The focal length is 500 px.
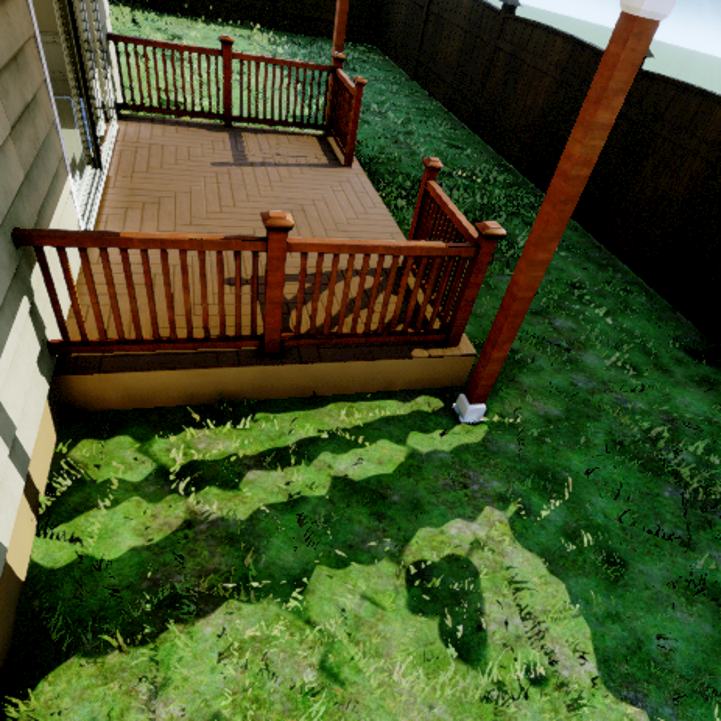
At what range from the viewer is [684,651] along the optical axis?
2756 mm

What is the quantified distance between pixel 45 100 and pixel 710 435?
5.75 m

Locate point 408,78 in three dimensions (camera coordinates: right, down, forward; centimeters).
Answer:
(128, -725, 1306)

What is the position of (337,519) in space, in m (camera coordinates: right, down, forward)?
(-0.14, 0.99, 3.09)

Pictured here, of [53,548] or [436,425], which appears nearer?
[53,548]

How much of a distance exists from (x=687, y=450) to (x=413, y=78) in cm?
1198

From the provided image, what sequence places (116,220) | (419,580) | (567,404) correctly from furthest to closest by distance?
1. (116,220)
2. (567,404)
3. (419,580)

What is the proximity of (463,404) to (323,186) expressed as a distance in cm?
346

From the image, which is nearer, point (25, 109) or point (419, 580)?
point (419, 580)

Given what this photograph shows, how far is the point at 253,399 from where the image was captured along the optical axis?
373cm

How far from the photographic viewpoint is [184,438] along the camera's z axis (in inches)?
133

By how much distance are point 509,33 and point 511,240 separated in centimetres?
486

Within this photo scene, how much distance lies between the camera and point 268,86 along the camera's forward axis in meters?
10.2

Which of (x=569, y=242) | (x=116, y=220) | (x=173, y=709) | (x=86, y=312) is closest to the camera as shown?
(x=173, y=709)

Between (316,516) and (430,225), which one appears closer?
(316,516)

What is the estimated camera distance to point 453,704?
7.86 feet

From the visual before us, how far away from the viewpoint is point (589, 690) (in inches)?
99.6

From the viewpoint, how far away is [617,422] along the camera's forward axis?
4.11m

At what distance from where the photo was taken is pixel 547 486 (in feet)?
11.3

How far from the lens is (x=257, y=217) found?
16.9 feet

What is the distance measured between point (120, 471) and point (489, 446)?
2.54m

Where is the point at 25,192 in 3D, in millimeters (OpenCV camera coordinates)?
(-1894, -951, 2946)

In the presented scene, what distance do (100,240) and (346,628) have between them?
247 centimetres
